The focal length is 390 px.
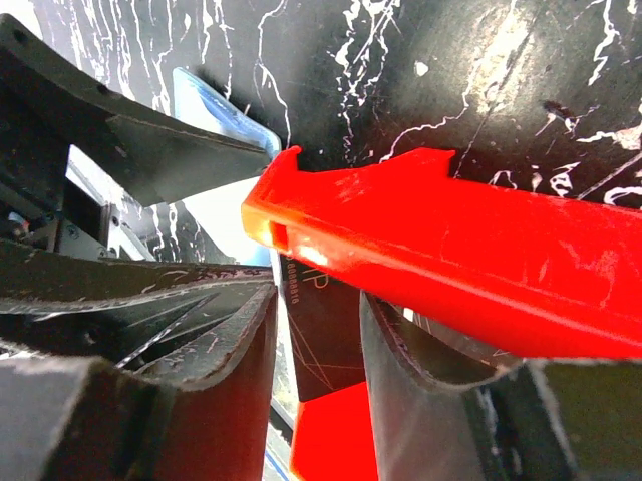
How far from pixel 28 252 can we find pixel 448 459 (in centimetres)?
12.1

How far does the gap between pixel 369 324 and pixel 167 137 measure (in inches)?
5.18

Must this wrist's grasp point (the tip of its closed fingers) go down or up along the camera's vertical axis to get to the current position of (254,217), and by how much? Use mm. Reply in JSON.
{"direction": "up", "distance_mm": 27}

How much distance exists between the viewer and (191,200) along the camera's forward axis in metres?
0.287

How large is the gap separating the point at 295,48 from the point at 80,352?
0.487 feet

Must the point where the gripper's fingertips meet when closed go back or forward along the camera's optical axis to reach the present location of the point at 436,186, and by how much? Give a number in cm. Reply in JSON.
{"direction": "back", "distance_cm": 3.0}

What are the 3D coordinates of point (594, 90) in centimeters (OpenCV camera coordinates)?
(7.3, -4.2, 10.5)

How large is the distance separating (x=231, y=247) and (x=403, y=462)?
0.712 ft

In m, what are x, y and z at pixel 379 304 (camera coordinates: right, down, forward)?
(0.017, 0.018, 0.121)

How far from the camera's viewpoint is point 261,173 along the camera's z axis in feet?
0.696

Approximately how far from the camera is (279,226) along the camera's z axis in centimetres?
10.2

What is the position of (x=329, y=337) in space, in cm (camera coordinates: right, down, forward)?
(0.2, 3.7, 15.6)

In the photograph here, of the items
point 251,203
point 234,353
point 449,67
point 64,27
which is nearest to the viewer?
point 234,353

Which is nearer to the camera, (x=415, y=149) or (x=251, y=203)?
(x=251, y=203)

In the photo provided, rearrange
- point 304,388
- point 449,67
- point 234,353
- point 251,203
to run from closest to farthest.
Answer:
point 234,353 → point 251,203 → point 449,67 → point 304,388

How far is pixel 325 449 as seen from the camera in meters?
0.155

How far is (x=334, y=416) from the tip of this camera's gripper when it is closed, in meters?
0.054

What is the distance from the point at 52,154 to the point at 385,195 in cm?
14.5

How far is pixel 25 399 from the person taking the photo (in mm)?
32

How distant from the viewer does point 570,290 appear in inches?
2.87

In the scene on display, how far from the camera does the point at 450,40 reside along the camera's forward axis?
0.126 m

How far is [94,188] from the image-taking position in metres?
0.475

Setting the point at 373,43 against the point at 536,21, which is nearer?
the point at 536,21

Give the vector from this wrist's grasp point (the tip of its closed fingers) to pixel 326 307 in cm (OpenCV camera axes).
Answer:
(0.2, 0.5, 0.3)

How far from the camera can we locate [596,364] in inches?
1.36

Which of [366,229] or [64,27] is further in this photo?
[64,27]

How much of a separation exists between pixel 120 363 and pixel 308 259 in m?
0.095
